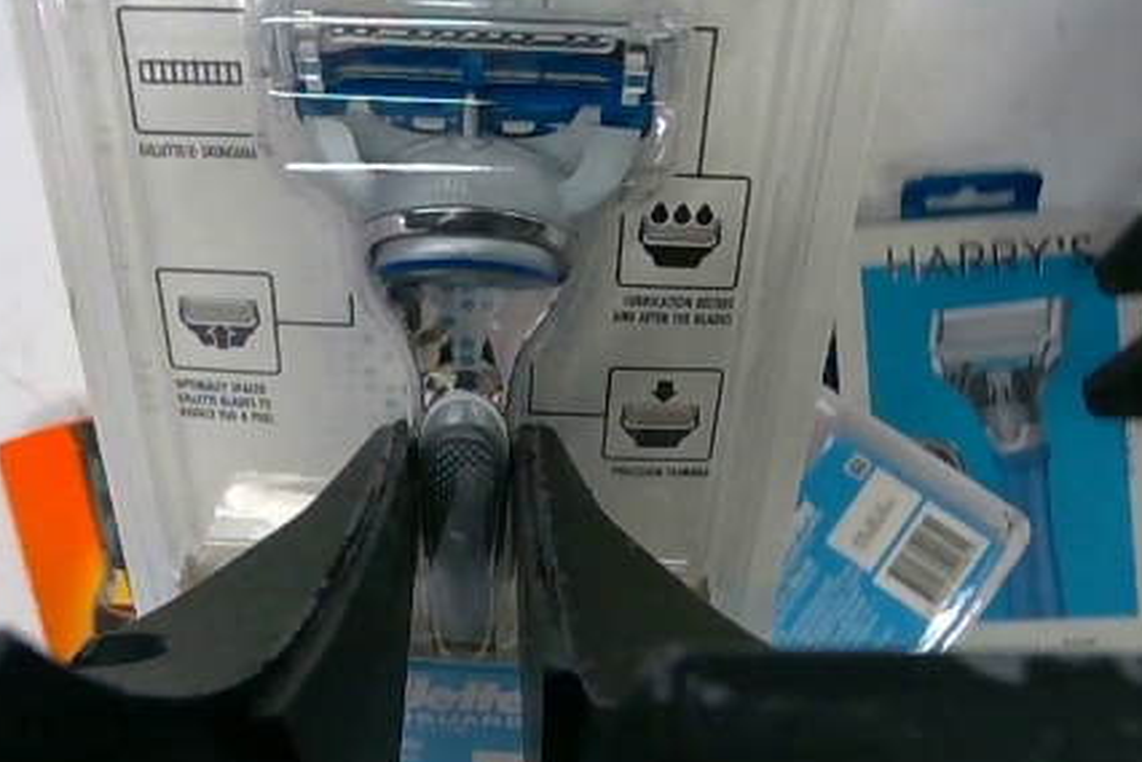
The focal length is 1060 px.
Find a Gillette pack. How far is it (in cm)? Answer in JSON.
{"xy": [451, 33], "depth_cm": 11.9}
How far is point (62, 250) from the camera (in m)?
0.138
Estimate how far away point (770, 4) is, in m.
0.120
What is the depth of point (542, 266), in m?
0.127
